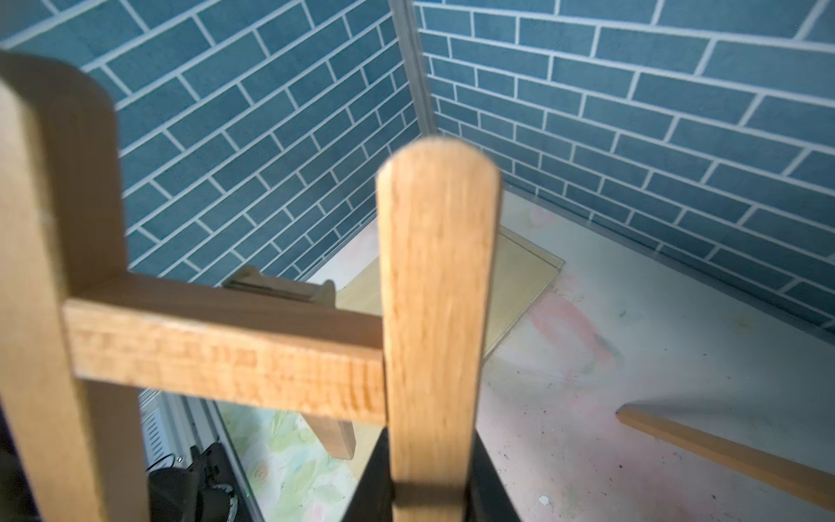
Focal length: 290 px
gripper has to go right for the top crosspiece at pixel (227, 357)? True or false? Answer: False
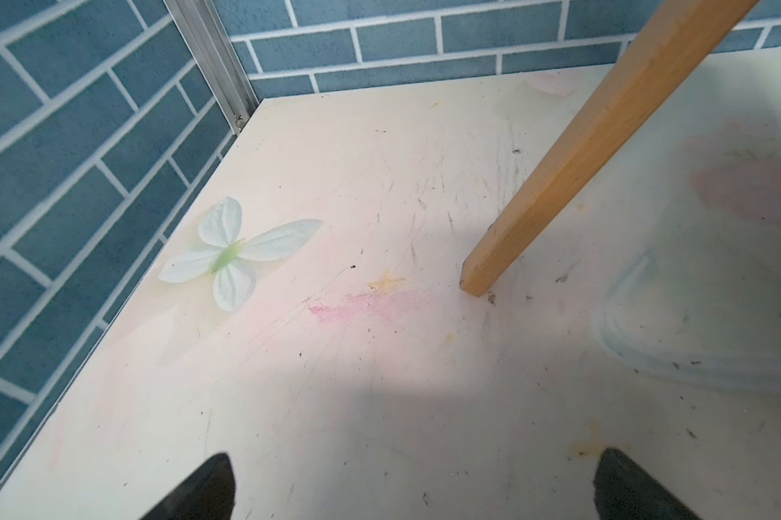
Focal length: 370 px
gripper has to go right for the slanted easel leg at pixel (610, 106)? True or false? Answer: True
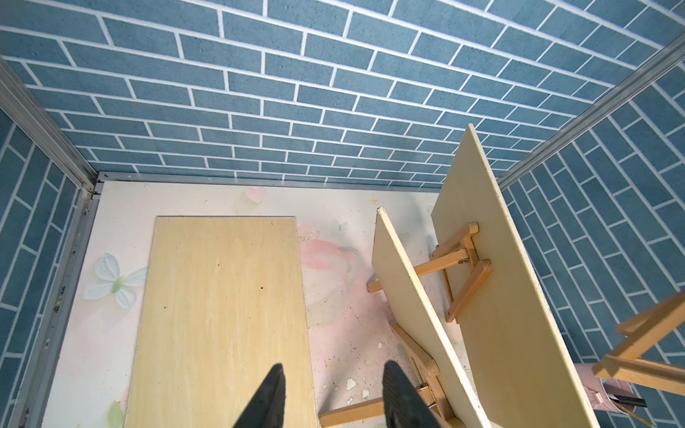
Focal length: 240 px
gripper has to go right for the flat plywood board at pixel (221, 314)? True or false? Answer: False
